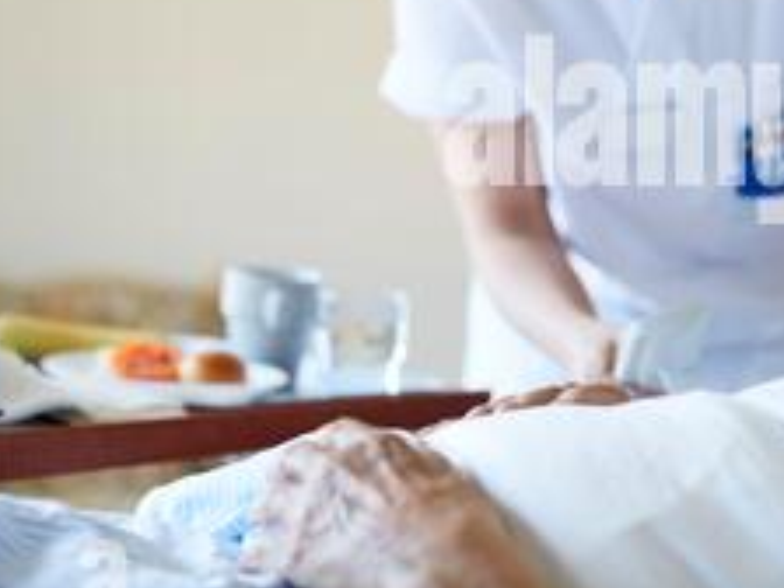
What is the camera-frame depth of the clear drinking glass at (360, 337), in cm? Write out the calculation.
Edges: (303, 358), (408, 357)
True size parallel to the image plane ~ 11.2 cm
Size in the image = sqrt((408 - 303)**2 + (358 - 357)**2) = 105 px
Focal length ~ 1910 px
Distance from the camera = focal length * true size / size in the image = 1910 * 11.2 / 105 = 203.7 cm
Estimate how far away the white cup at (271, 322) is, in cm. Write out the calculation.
Edges: (292, 268), (292, 381)
True size parallel to the image plane ~ 11.5 cm
Size in the image = 381 - 268 = 113 px
Distance from the camera = focal length * true size / size in the image = 1910 * 11.5 / 113 = 194.4 cm
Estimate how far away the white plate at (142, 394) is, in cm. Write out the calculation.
Edges: (46, 377), (280, 369)
True size parallel to the image plane ~ 21.6 cm
Size in the image = sqrt((280 - 46)**2 + (377 - 369)**2) = 234 px
Distance from the camera = focal length * true size / size in the image = 1910 * 21.6 / 234 = 176.3 cm
